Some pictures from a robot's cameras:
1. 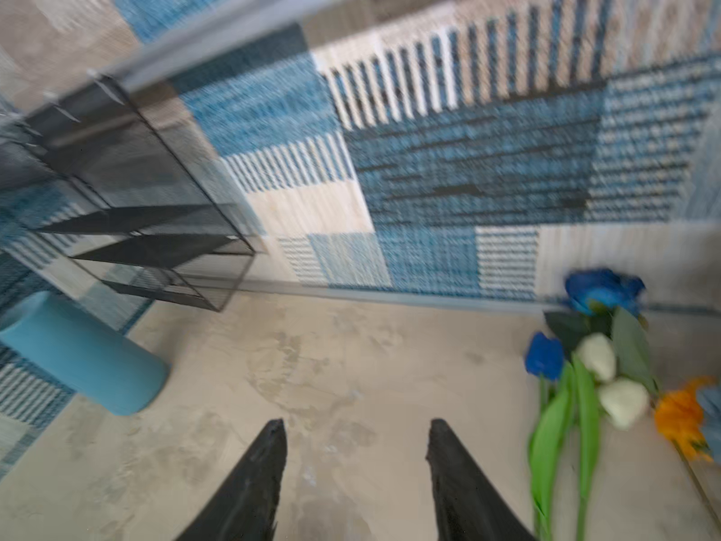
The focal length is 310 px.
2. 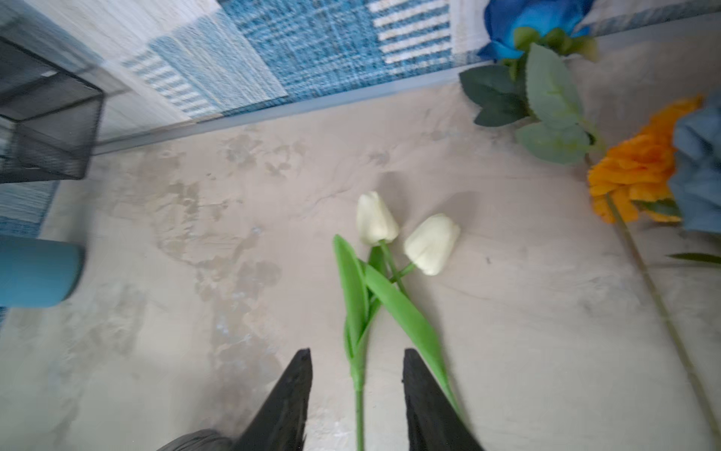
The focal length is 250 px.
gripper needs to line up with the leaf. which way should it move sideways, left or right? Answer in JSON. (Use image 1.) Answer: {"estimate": "right"}
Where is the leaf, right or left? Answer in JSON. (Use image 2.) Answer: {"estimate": "right"}
